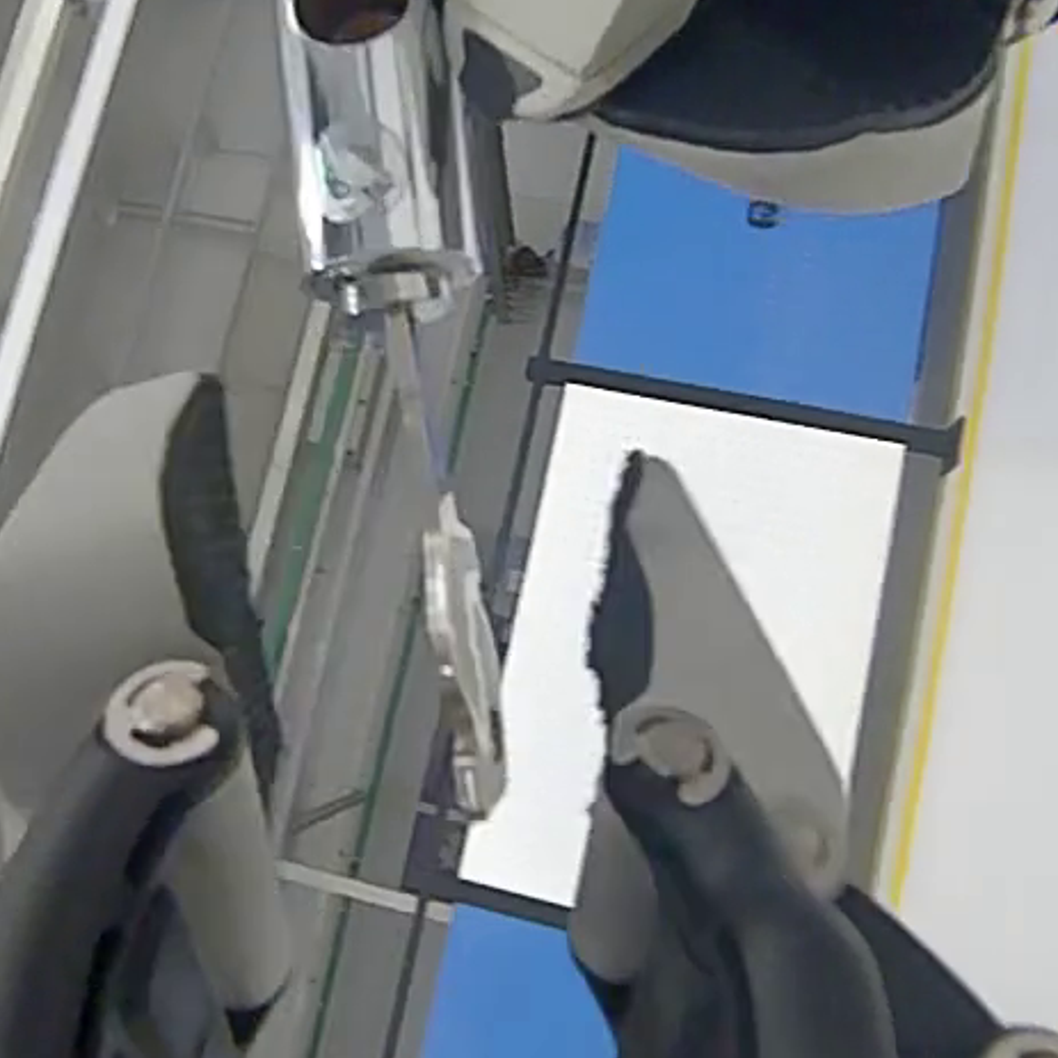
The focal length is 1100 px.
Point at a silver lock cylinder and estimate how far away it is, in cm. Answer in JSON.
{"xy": [343, 21], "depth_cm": 10.9}
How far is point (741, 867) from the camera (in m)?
0.083
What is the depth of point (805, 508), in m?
2.886
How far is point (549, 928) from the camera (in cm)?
281.2
